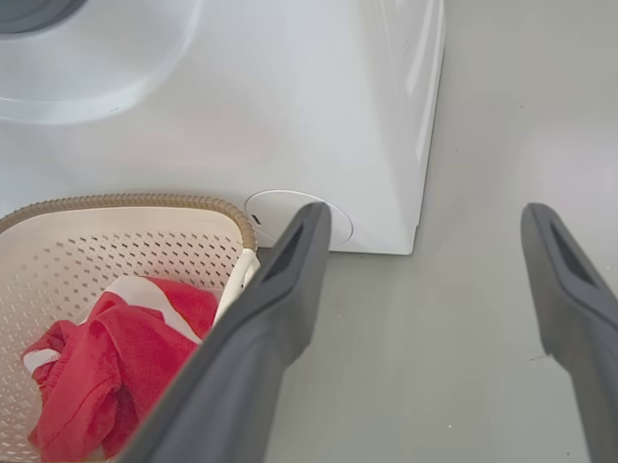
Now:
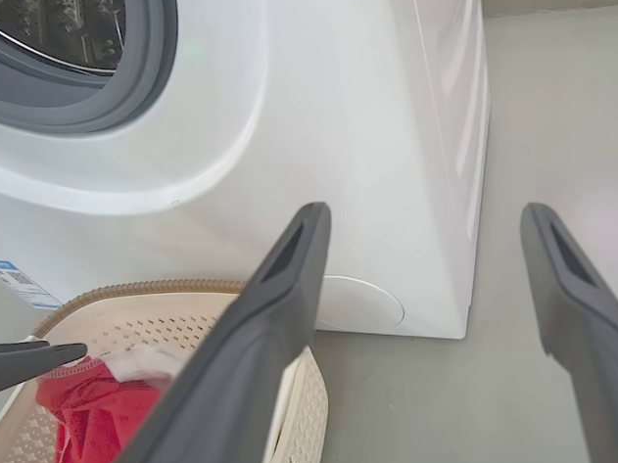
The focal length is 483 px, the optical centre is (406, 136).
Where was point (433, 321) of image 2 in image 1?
[381, 237]
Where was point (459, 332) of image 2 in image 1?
[407, 248]
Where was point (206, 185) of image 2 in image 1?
[145, 93]
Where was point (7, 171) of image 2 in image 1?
out of view
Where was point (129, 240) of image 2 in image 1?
[66, 153]
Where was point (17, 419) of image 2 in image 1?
out of view
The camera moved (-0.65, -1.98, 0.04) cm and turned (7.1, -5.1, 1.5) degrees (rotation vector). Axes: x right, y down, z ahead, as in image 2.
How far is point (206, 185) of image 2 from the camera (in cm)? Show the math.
Match in image 1: (145, 93)
Lens distortion: small
Without the rotation = (145, 93) rotated by (-7.1, 5.1, -1.5) degrees = (198, 160)
Parallax in y = 160 − 185 = -25 px
Pixels from centre = 160 − 136 = 24 px
Depth = (focal length × move down − pixels from centre × move ahead) ÷ parallax = (483 × (-1.98) − 24 × 0.04) ÷ (-25) = (-956.34 − 0.96) ÷ (-25) = -957.3 ÷ (-25) = 38.3 cm
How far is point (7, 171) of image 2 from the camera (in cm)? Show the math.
Match in image 1: out of view, so can't triangulate
Estimated depth ≈ 44.1 cm
